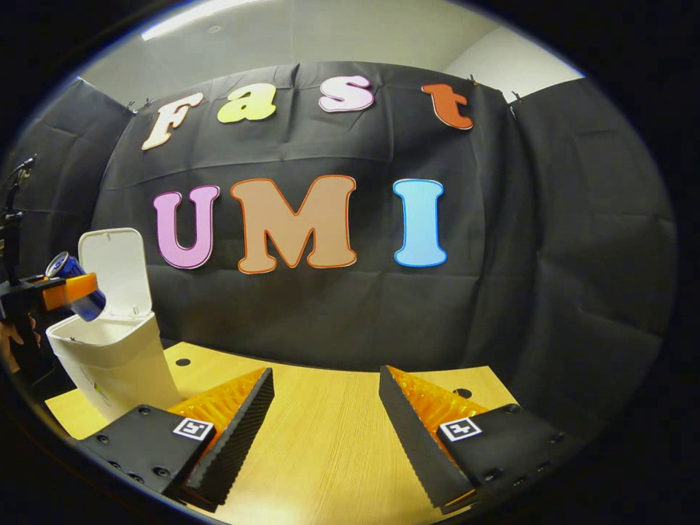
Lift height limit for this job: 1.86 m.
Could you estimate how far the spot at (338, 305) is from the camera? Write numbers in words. Seventy centimetres.
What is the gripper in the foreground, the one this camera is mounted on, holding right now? Nothing, its jaws are empty.
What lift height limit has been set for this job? 1.86 m
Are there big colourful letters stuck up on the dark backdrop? Yes, large colourful letters are on the black backdrop.
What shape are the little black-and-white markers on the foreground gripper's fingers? Square
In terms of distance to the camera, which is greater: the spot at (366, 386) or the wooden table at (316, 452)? The spot at (366, 386).
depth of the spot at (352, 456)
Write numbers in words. Thirty centimetres.
